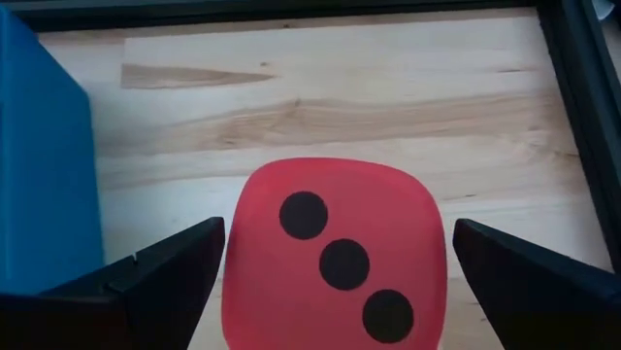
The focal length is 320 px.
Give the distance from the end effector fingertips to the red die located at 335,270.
That's about 1.4 cm.
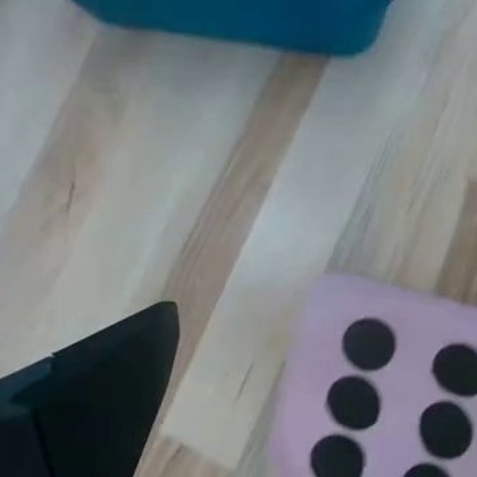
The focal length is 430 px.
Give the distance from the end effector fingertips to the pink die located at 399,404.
That's about 12.1 cm.
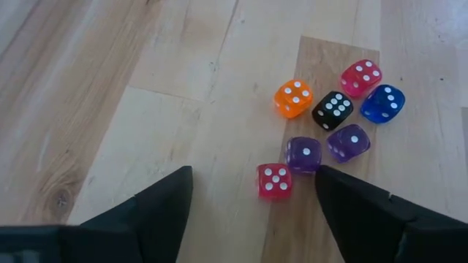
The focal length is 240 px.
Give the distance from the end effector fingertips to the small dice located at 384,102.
That's about 6.9 cm.
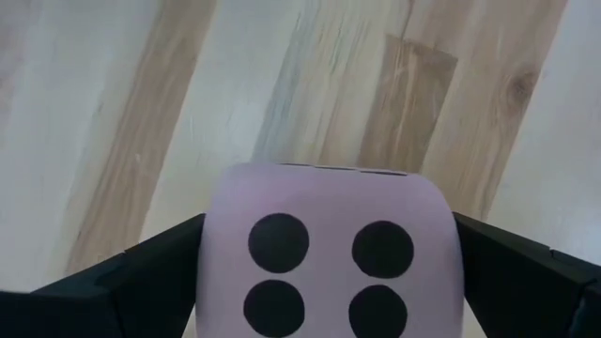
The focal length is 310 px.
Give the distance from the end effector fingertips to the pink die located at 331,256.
That's about 2.8 cm.
